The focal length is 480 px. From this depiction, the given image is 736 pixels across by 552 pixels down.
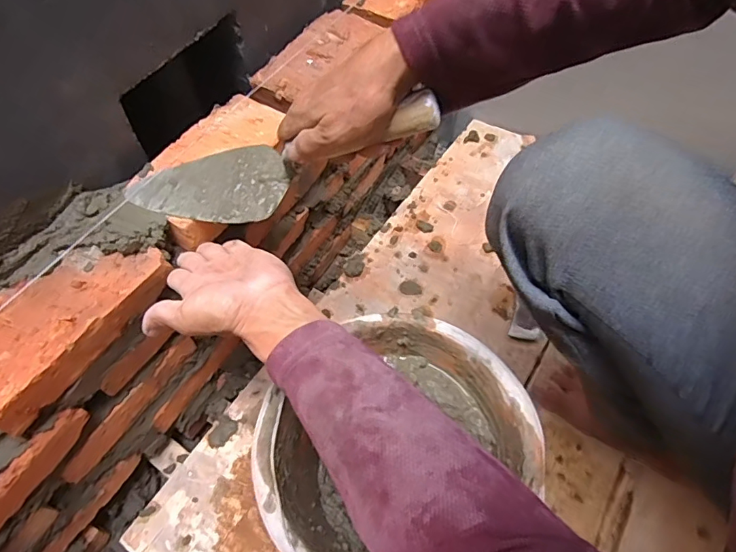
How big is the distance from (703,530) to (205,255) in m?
0.590

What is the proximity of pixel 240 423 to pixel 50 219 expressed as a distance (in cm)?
33.0

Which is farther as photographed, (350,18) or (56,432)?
(350,18)

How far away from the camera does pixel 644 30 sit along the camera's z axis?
1.088ft

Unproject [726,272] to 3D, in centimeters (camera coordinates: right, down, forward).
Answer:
(22.0, -0.2, 31.4)

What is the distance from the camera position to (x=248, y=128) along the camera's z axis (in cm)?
52.1

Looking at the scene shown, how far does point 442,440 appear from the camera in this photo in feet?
0.952

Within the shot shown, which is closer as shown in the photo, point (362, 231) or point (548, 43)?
point (548, 43)

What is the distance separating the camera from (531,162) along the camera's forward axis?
12.93 inches

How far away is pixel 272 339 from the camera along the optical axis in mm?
335

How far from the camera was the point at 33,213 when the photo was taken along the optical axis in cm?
40.8

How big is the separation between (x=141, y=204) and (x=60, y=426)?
215 millimetres

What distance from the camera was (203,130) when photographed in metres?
0.513

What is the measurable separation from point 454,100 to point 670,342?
23.4cm

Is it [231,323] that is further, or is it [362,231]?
[362,231]

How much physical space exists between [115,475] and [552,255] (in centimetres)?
50.9

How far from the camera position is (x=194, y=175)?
46.2cm

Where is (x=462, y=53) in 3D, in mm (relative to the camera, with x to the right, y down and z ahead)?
(64, -154, 336)

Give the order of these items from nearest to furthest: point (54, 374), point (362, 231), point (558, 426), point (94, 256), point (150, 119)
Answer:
1. point (54, 374)
2. point (94, 256)
3. point (558, 426)
4. point (150, 119)
5. point (362, 231)

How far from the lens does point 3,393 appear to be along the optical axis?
1.143 ft

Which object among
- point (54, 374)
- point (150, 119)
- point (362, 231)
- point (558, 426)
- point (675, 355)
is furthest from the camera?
point (362, 231)

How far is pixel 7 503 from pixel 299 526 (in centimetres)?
24.9

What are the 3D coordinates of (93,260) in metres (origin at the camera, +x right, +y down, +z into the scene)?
(-0.251, -0.015, 0.416)
